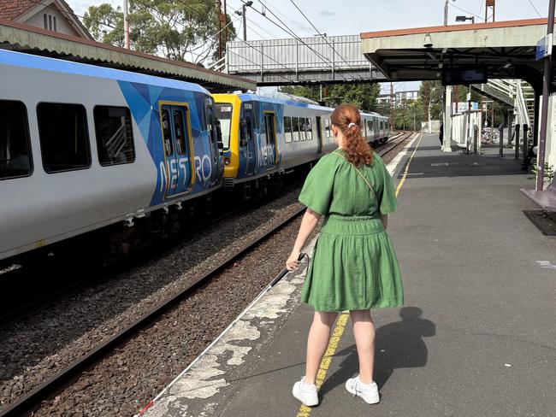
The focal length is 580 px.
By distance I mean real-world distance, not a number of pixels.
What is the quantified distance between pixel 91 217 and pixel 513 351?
513 cm

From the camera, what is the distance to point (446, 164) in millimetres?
22797

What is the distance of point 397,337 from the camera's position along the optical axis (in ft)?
16.0

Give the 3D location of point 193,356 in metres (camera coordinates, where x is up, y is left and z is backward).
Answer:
(-1.34, 0.76, -5.25)

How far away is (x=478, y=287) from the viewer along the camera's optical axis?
625cm

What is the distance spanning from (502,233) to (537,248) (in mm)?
1080

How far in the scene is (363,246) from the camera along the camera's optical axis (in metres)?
3.60

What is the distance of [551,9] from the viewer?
11969 millimetres

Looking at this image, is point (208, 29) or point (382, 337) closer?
point (382, 337)

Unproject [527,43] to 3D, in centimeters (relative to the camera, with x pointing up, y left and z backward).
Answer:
(433, -652, -1518)

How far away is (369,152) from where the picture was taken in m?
3.56

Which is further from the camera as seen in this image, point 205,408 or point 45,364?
point 45,364

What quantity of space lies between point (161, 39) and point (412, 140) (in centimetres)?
2622

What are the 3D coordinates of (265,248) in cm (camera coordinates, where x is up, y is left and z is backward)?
(-68, 21, -997)

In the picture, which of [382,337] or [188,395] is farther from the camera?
[382,337]

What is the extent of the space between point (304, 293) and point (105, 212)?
4647 millimetres

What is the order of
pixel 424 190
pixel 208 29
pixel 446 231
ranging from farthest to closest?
1. pixel 208 29
2. pixel 424 190
3. pixel 446 231

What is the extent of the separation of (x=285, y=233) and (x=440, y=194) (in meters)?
4.66

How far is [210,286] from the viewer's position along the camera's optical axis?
25.0 feet

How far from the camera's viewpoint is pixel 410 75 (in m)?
28.6

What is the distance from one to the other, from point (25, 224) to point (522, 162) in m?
19.1

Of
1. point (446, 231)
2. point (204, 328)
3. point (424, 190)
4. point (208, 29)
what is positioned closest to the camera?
point (204, 328)

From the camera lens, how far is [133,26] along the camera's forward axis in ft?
157
